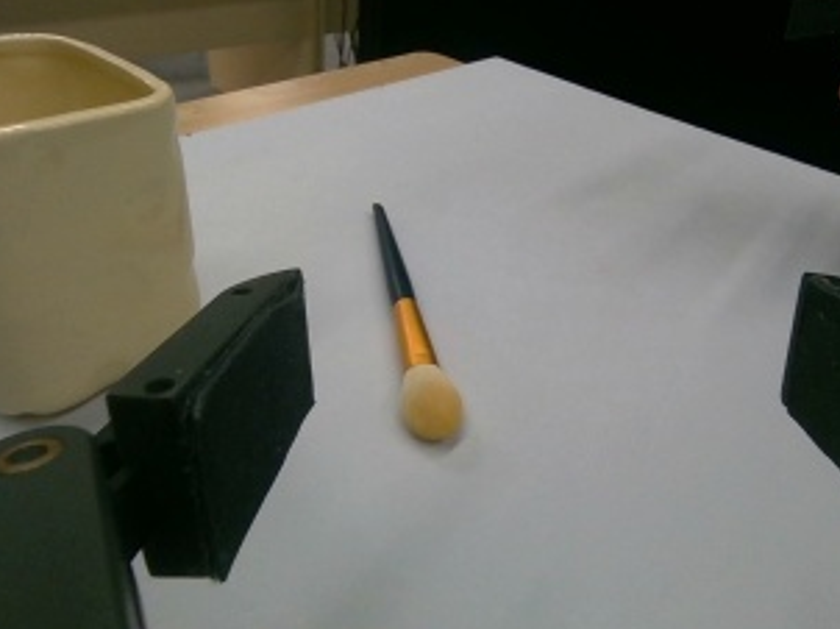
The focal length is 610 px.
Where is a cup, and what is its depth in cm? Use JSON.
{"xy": [45, 274], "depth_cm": 18.8}
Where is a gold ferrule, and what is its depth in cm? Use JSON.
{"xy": [418, 354], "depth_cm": 26.8}
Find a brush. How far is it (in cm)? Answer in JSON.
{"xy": [432, 399], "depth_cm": 24.1}
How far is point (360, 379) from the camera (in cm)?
26.6
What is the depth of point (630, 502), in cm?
23.7
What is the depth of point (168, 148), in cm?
20.9
